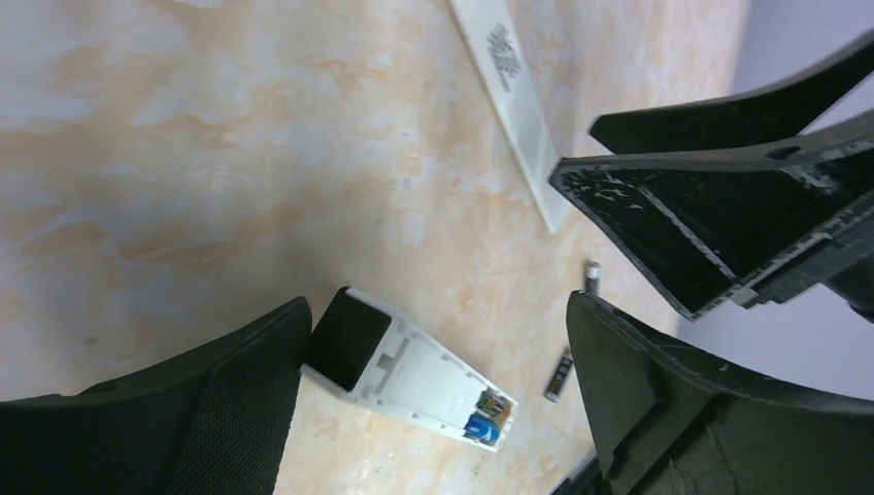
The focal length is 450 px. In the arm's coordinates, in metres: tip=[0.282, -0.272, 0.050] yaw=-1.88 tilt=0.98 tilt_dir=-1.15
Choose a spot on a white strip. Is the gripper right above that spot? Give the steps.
White strip: at (508, 64)
Spot straight below the gripper: (372, 279)
Error right in the picture: about 0.080 m
Error up in the picture: about 0.084 m
Picture right, in the arm's axes = (cos(yaw), sin(yaw)) = (cos(-1.88), sin(-1.88)) = (-0.304, -0.953)
Picture up, in the arm's axes = (-sin(yaw), cos(yaw)) = (0.953, -0.304)
Move = error right * picture right + error up * picture up = 0.080 * (-0.304, -0.953) + 0.084 * (0.953, -0.304) = (0.056, -0.102) m
Target = tip + move = (0.282, -0.272) + (0.056, -0.102) = (0.338, -0.374) m
Length of the move = sqrt(0.056^2 + (-0.102)^2) = 0.116 m
Lined up (within 0.02 m)? 0.116 >= 0.02, so no
